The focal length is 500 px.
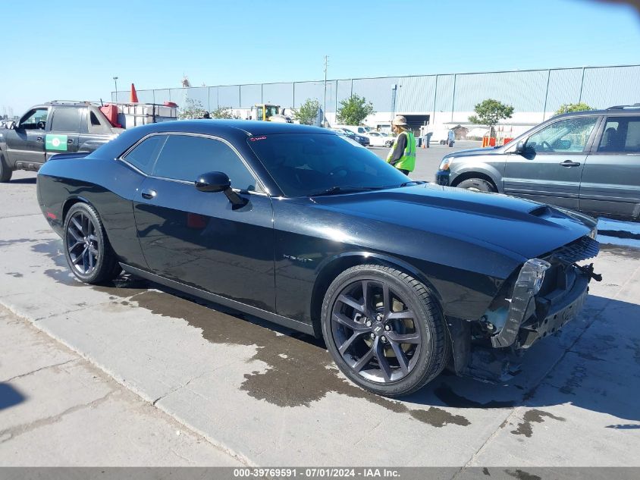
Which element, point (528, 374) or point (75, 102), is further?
point (75, 102)

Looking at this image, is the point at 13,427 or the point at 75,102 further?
the point at 75,102

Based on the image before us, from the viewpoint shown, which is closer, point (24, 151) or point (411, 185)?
point (411, 185)

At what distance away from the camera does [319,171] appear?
11.8 ft

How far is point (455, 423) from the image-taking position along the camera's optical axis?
8.51 feet

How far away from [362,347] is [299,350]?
1.88 ft

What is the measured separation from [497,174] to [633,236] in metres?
2.10

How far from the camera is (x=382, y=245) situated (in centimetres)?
271

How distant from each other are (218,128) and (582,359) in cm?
302

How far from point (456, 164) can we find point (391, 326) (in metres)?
5.58

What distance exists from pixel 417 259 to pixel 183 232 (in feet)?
5.88

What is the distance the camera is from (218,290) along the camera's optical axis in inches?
139

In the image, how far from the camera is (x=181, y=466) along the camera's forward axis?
222 centimetres

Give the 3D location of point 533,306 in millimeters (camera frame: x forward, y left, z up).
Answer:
(2540, -1085, -339)

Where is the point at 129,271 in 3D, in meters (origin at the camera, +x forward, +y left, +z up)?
(4.26, 1.63, -0.26)

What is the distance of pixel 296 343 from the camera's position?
3514 millimetres

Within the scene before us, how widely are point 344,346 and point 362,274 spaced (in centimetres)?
46

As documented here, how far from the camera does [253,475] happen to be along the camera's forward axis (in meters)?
2.18

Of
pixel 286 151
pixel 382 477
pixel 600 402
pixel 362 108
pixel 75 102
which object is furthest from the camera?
pixel 362 108

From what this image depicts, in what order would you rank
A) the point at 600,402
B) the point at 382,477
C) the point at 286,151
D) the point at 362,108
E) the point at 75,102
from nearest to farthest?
the point at 382,477
the point at 600,402
the point at 286,151
the point at 75,102
the point at 362,108

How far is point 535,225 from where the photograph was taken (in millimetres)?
2940

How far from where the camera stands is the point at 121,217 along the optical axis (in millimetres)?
4087

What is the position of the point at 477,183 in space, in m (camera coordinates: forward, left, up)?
(7.69, -2.42, 0.86)
